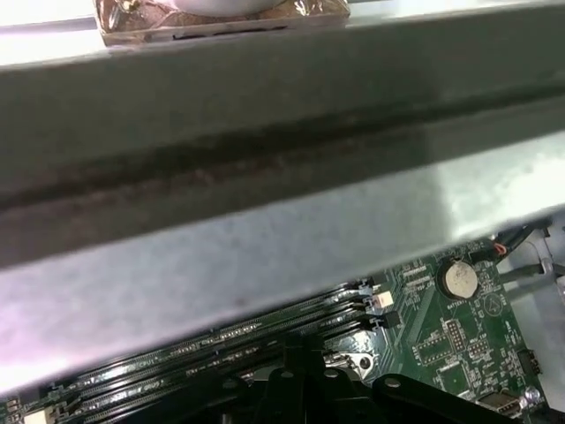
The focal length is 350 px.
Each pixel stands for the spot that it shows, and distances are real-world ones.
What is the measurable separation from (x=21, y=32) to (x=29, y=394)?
190mm

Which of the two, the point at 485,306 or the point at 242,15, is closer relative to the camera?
the point at 485,306

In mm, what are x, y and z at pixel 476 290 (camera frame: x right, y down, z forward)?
(106, 40, 189)

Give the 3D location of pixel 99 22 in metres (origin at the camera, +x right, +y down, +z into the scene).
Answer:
(-0.103, -0.110, 0.196)

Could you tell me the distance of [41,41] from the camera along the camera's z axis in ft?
0.647

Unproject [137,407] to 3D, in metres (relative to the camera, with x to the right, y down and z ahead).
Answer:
(-0.061, 0.082, 0.148)

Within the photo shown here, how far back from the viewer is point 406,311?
0.184m

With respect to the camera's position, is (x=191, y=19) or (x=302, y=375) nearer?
(x=302, y=375)

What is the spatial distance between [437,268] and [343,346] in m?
0.069

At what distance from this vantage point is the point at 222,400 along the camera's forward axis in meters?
0.096

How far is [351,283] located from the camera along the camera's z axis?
0.567 feet

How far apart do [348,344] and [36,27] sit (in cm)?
24.5

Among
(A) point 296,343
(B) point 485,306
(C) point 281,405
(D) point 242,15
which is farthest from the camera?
(D) point 242,15

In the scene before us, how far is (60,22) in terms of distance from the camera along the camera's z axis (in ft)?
0.662

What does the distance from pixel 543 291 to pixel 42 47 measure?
336 millimetres

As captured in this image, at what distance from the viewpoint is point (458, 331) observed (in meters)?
0.188

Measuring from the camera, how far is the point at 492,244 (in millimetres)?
192

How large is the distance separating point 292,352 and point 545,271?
0.186 metres

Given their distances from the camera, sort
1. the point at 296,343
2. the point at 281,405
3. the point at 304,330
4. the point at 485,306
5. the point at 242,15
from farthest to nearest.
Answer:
1. the point at 242,15
2. the point at 485,306
3. the point at 304,330
4. the point at 296,343
5. the point at 281,405

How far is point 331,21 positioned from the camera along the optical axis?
0.235 meters

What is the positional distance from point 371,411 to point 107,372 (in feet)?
0.363

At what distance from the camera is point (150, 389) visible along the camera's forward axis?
0.495 ft

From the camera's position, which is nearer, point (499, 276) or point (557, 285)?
point (499, 276)
